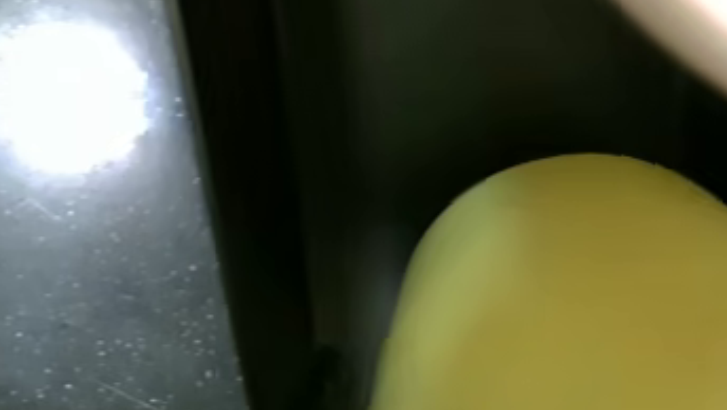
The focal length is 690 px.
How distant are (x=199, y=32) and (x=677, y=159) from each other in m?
0.09

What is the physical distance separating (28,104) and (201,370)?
2.57 inches

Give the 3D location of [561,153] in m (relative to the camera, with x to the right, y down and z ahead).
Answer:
(0.037, -0.010, 0.130)

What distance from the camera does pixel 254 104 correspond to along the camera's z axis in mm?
121

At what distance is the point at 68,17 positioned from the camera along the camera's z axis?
0.11m

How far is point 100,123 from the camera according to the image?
4.58 inches

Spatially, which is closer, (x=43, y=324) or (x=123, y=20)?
(x=123, y=20)

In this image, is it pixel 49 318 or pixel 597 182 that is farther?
pixel 49 318

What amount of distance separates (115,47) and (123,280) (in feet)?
0.15

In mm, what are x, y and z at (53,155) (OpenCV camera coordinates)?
(-54, -9, 118)

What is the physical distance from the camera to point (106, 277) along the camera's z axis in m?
0.13

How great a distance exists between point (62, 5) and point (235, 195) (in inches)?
1.73

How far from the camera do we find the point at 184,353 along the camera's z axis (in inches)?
5.61

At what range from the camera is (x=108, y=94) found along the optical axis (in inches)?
4.49

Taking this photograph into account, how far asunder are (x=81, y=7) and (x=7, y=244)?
0.156 ft

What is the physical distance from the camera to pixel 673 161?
0.13 meters

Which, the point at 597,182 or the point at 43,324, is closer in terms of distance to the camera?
the point at 597,182

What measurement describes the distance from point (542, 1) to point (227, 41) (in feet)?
0.18

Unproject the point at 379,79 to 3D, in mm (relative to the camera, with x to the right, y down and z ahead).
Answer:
(3, -22, 121)

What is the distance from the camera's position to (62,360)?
13.8cm

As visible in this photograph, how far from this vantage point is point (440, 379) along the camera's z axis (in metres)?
0.08
